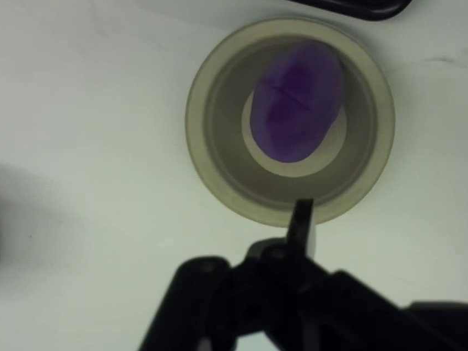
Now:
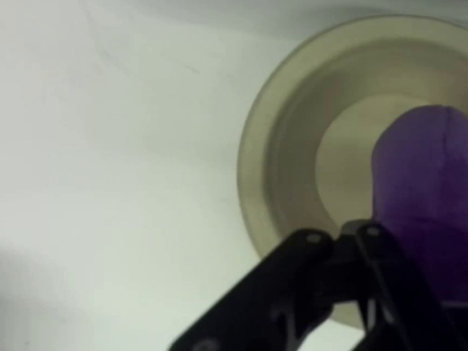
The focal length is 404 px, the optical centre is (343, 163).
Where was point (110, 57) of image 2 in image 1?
[98, 31]
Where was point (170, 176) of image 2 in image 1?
[138, 121]
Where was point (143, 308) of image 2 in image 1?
[114, 213]
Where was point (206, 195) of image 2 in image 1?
[164, 136]
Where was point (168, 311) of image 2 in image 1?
[132, 216]
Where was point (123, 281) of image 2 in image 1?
[99, 193]
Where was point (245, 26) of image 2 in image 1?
[198, 18]
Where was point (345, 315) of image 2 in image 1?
[253, 219]
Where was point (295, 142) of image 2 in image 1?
[228, 103]
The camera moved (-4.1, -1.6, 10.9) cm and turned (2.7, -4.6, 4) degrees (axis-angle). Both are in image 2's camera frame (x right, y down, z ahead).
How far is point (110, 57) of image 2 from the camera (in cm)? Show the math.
In image 1: (98, 31)
Lens distortion: small
Corrected for the turn = (98, 31) rotated by (-2.7, 4.6, -4) degrees = (136, 72)
Parallax in x = 136 − 110 = 26 px
Pixels from centre = 136 − 343 = -207 px
Depth = (focal length × move right − pixels from centre × move ahead) / parallax = (404 × (-4.1) − (-207) × 10.9) / 26 = (-1656.4 − (-2256.3)) / 26 = 599.9 / 26 = 23.1 cm
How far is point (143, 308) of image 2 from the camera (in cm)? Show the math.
In image 1: (114, 213)
Lens distortion: small
Corrected for the turn = (114, 213) rotated by (-2.7, 4.6, -4) degrees = (158, 244)
Parallax in y = 244 − 308 = -64 px
Pixels from centre = 244 − 163 = 81 px
Depth = (focal length × move down − pixels from centre × move ahead) / parallax = (404 × (-1.6) − 81 × 10.9) / (-64) = (-646.4 − 882.9) / (-64) = -1529.3 / (-64) = 23.9 cm
